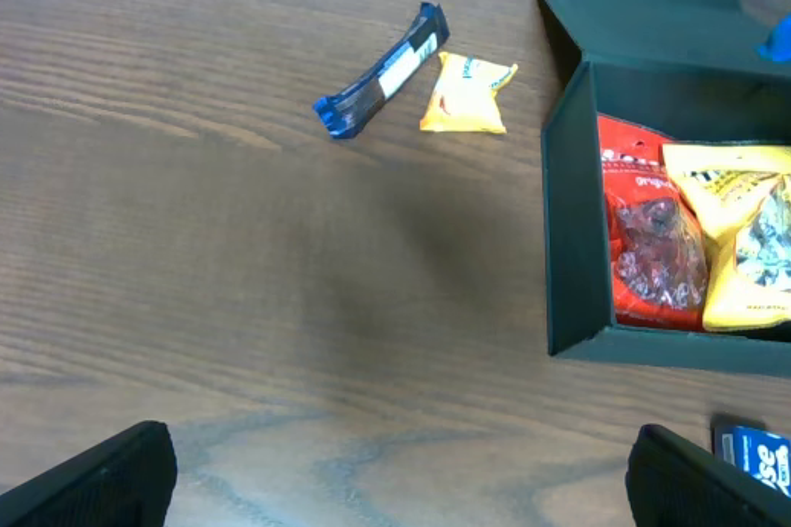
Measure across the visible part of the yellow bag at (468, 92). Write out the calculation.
Real size ~ 5.4 cm
Opposite edges: (462, 131), (474, 60)
Size in pixels = sqrt((474 - 462)**2 + (131 - 60)**2) = 72 px
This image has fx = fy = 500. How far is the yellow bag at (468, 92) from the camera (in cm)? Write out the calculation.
Depth = focal length * real size / size in pixels = 500 * 5.4 / 72 = 37.5 cm
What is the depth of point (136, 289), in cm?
32.2
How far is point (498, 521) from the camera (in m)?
0.29
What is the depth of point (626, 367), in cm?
33.2
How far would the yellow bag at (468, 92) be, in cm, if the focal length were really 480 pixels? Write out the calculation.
Depth = focal length * real size / size in pixels = 480 * 5.4 / 72 = 36.0 cm
